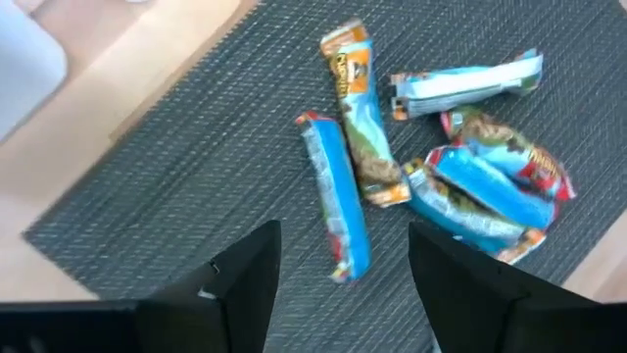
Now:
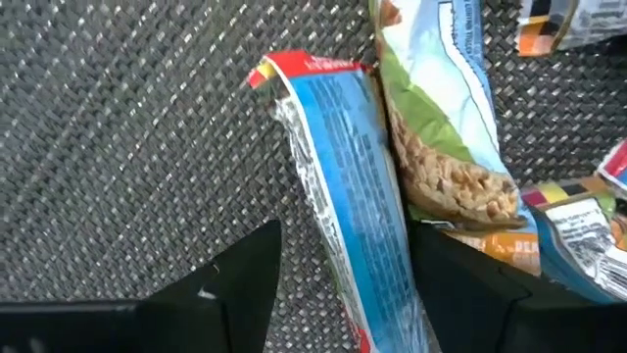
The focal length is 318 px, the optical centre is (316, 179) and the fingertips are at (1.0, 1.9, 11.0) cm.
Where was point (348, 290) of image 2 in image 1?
[334, 215]
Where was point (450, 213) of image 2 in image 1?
[376, 179]
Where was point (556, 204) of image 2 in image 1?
[411, 173]
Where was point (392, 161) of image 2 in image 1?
[351, 161]
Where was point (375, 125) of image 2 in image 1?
[342, 141]
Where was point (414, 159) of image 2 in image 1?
[360, 159]
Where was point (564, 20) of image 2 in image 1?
[407, 107]
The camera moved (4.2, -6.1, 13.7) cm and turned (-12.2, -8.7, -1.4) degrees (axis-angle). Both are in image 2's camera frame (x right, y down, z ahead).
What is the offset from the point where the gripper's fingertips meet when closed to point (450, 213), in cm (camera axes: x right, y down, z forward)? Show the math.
Same point in image 1: (376, 179)
Lens distortion: small
Corrected for the turn = (376, 179) rotated by (12.2, 8.7, 1.4) degrees = (431, 111)
Shift in y = 111 - 213 = -102 px
Pixels from centre = 111 - 179 = -68 px
Depth = (focal length × move down - pixels from centre × move ahead) / shift = (318 × (-6.1) - (-68) × 13.7) / (-102) = (-1939.8 - (-931.6)) / (-102) = -1008.2 / (-102) = 9.9 cm
Right of the camera = (x - centre x) × depth / focal length = (450 - 316) × 9.9 / 318 = 4.2 cm
Down from the camera = (y - centre y) × depth / focal length = (213 - 179) × 9.9 / 318 = 1.1 cm
From the fingertips = (right, down, depth) - fingertips = (4.2, 1.1, 9.9) - (1.0, 1.9, 11.0) = (3.2, -0.8, -1.1) cm
If I closed now, would that point be between the fingertips? maybe
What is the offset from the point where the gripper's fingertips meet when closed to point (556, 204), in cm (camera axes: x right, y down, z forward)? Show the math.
Same point in image 1: (411, 173)
Lens distortion: small
Corrected for the turn = (411, 173) rotated by (12.2, 8.7, 1.4) degrees = (471, 104)
Shift in y = 104 - 204 = -100 px
Pixels from centre = 104 - 179 = -75 px
Depth = (focal length × move down - pixels from centre × move ahead) / shift = (318 × (-6.1) - (-75) × 13.7) / (-100) = (-1939.8 - (-1027.5)) / (-100) = -912.3 / (-100) = 9.1 cm
Right of the camera = (x - centre x) × depth / focal length = (556 - 316) × 9.1 / 318 = 6.9 cm
Down from the camera = (y - centre y) × depth / focal length = (204 - 179) × 9.1 / 318 = 0.7 cm
From the fingertips = (right, down, depth) - fingertips = (6.9, 0.7, 9.1) - (1.0, 1.9, 11.0) = (5.9, -1.2, -1.9) cm
If I closed now, would that point be between the fingertips? no
